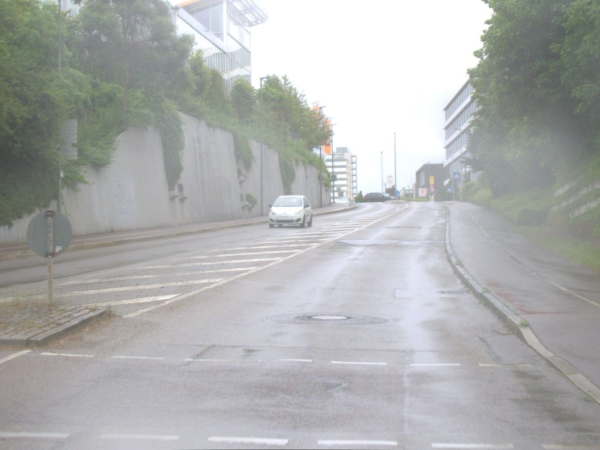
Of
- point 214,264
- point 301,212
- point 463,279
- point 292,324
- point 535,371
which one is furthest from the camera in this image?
point 301,212

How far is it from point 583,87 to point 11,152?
704 inches

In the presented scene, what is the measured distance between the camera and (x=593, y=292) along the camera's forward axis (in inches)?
773

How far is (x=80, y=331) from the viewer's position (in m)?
14.0

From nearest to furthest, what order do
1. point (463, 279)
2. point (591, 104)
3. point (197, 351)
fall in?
point (197, 351) < point (463, 279) < point (591, 104)

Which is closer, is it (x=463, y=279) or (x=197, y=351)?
(x=197, y=351)

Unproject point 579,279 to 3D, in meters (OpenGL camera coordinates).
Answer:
(4.84, -0.94, -22.37)

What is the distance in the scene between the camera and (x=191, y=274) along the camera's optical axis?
25.4m

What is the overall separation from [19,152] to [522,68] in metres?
16.3

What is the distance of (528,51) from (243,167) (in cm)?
3093

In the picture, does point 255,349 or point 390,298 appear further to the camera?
point 390,298

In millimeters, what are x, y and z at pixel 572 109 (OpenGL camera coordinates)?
(8711, 3664, -41225)

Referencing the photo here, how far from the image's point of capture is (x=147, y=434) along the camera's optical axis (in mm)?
8436

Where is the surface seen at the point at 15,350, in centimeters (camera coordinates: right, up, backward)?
(-282, -124, -1271)

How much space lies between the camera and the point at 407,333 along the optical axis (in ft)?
49.1

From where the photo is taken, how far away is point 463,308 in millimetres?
18181

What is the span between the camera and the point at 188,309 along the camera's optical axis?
18.0 meters

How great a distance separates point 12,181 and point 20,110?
2.62 meters

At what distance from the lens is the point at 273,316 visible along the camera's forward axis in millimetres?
16543

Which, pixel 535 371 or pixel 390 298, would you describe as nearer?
pixel 535 371

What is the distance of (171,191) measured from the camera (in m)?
56.0

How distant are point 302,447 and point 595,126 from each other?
129 feet

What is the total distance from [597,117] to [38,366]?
31860mm
